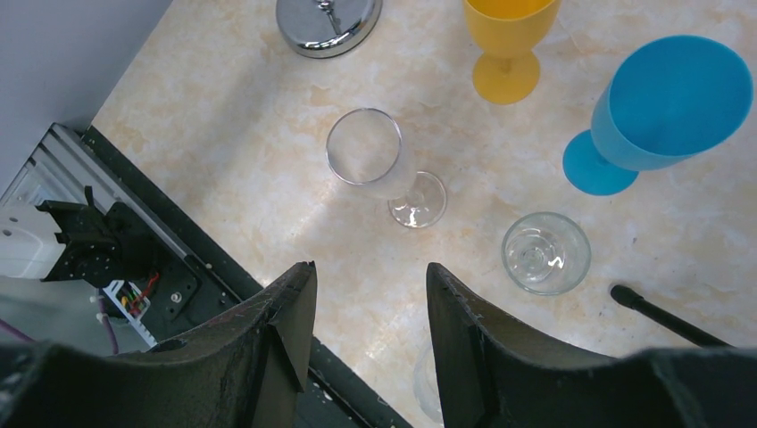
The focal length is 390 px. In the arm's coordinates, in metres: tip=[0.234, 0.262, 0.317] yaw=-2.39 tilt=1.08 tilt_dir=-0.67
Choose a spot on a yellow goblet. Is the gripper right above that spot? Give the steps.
Yellow goblet: at (508, 22)
Going straight down, the gripper lands at: (443, 285)
Error right in the image ≈ 0.071 m
Error up in the image ≈ 0.193 m
Image right, in the arm's axes = (cos(yaw), sin(yaw)) = (cos(-2.39), sin(-2.39)) = (-0.731, -0.683)
Image up, in the arm's axes = (-sin(yaw), cos(yaw)) = (0.683, -0.731)
Move = error right × image right + error up × image up = 0.071 × (-0.731, -0.683) + 0.193 × (0.683, -0.731) = (0.080, -0.190) m
Target = tip + move = (0.234, 0.262) + (0.080, -0.190) = (0.314, 0.072) m
Distance to move = √(0.080² + (-0.190)²) = 0.206 m
Lined up (within 0.02 m)? 0.206 ≥ 0.02, so no
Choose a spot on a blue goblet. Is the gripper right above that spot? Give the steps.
Blue goblet: at (674, 102)
Going straight down, the gripper lands at: (443, 285)
Error right in the image ≈ 0.193 m
Error up in the image ≈ 0.137 m
Image right, in the arm's axes = (cos(yaw), sin(yaw)) = (cos(-2.39), sin(-2.39)) = (-0.731, -0.683)
Image up, in the arm's axes = (-sin(yaw), cos(yaw)) = (0.683, -0.731)
Move = error right × image right + error up × image up = 0.193 × (-0.731, -0.683) + 0.137 × (0.683, -0.731) = (-0.048, -0.232) m
Target = tip + move = (0.234, 0.262) + (-0.048, -0.232) = (0.186, 0.030) m
Distance to move = √((-0.048)² + (-0.232)²) = 0.237 m
Lined up (within 0.02 m)? 0.237 ≥ 0.02, so no
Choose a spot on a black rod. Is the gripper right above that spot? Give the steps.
Black rod: at (624, 294)
Going straight down, the gripper lands at: (443, 285)
Error right in the image ≈ 0.177 m
Error up in the image ≈ -0.010 m
Image right, in the arm's axes = (cos(yaw), sin(yaw)) = (cos(-2.39), sin(-2.39)) = (-0.731, -0.683)
Image up, in the arm's axes = (-sin(yaw), cos(yaw)) = (0.683, -0.731)
Move = error right × image right + error up × image up = 0.177 × (-0.731, -0.683) + (-0.010) × (0.683, -0.731) = (-0.136, -0.114) m
Target = tip + move = (0.234, 0.262) + (-0.136, -0.114) = (0.098, 0.148) m
Distance to move = √((-0.136)² + (-0.114)²) = 0.177 m
Lined up (within 0.02 m)? 0.177 ≥ 0.02, so no
